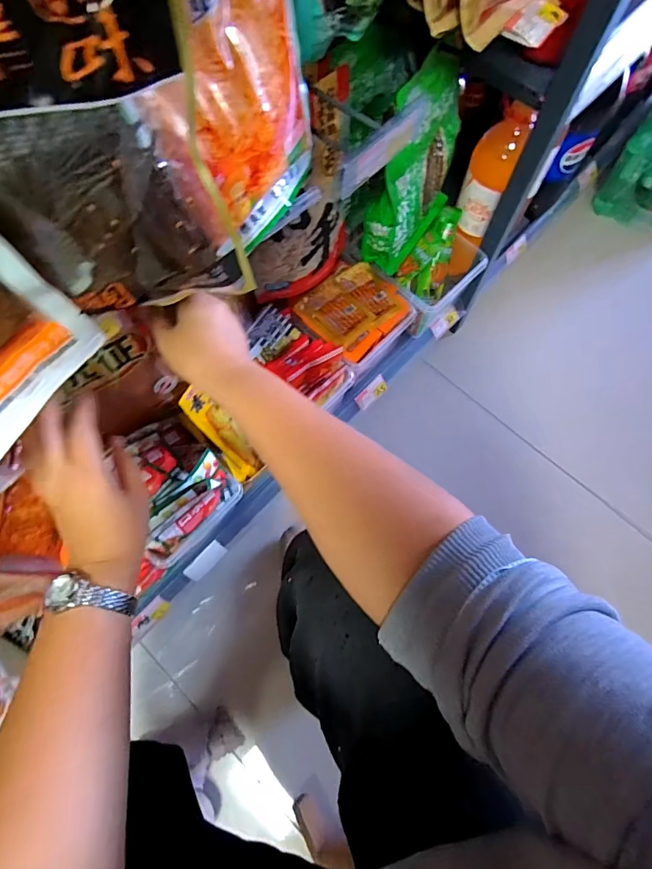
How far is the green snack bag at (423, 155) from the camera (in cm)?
60.9
